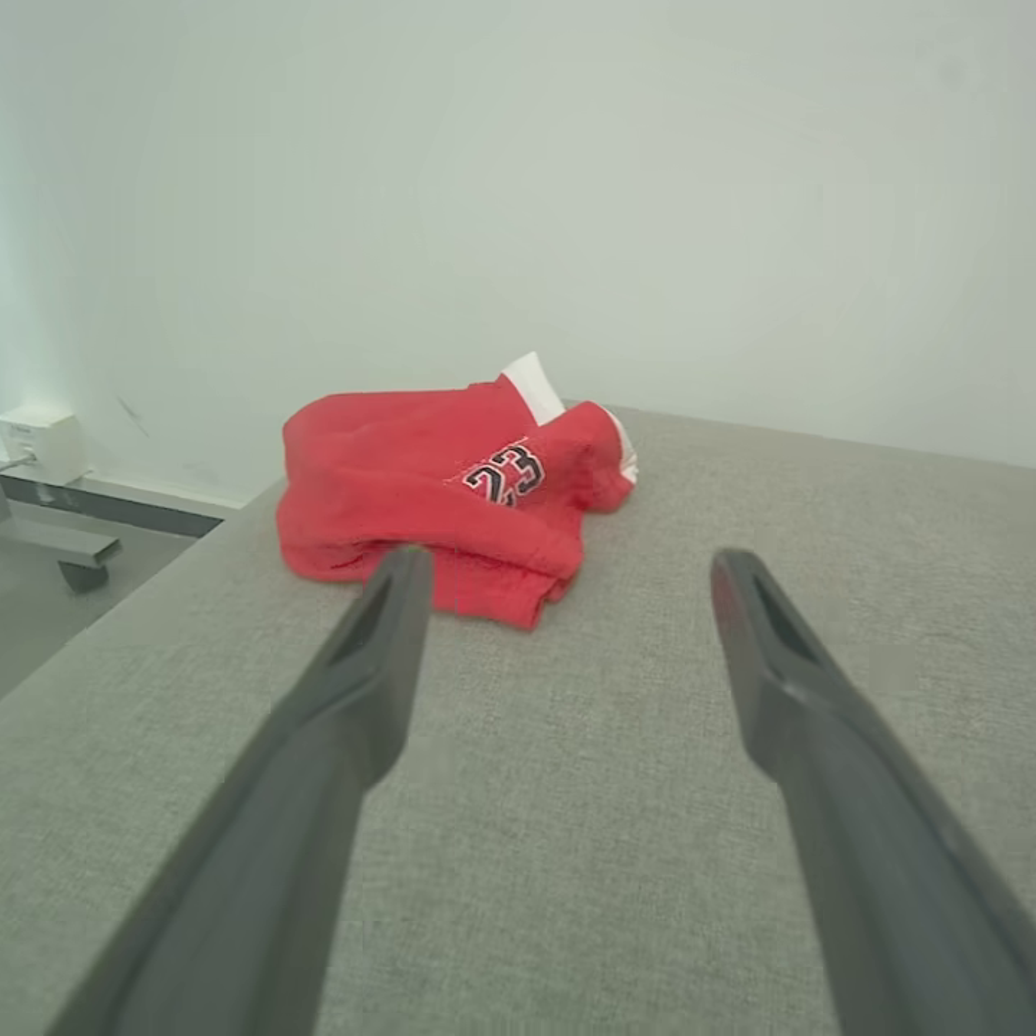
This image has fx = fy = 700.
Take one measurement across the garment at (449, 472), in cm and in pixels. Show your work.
True span ≈ 18.0 cm
Edge pixels: (284, 435), (612, 510)
Span in pixels = √((612 - 284)² + (510 - 435)²) = 336 px
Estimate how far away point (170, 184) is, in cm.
73.6
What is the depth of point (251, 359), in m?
0.81
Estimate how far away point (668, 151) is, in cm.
60.2
